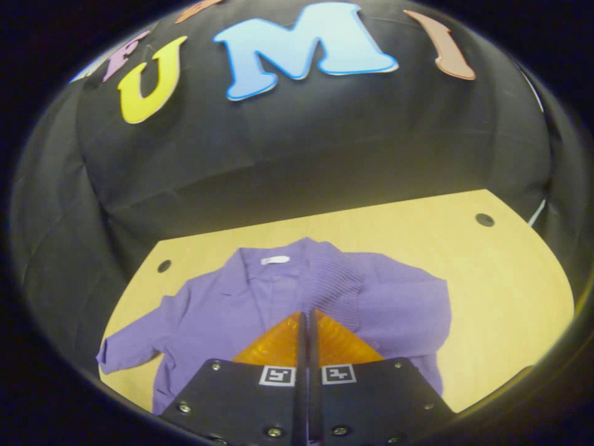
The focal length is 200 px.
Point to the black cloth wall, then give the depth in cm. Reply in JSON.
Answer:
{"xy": [305, 148], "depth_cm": 40.6}

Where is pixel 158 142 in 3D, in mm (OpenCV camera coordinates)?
(-384, -252, 409)

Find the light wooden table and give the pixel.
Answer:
(503, 279)

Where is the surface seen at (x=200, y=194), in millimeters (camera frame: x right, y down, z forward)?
(-272, -90, 507)

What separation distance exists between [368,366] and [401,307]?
0.17m

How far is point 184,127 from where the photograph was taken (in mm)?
385

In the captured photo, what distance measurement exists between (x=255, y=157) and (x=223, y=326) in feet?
1.29

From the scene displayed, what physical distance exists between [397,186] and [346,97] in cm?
27.5

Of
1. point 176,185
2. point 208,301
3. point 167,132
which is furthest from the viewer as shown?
point 176,185

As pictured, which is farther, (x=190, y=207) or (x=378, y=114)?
(x=190, y=207)

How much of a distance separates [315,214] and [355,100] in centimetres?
33.3

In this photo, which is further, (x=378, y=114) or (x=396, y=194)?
(x=396, y=194)

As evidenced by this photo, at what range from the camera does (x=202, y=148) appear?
16.57 inches

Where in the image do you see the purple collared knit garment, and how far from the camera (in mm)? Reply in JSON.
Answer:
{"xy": [218, 310], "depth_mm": 300}

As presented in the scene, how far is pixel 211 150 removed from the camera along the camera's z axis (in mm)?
423

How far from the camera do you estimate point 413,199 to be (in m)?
0.47

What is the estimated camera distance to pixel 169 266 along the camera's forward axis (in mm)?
460

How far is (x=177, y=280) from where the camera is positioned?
1.315 ft

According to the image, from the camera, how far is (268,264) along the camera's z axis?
0.38m

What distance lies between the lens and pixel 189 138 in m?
0.40
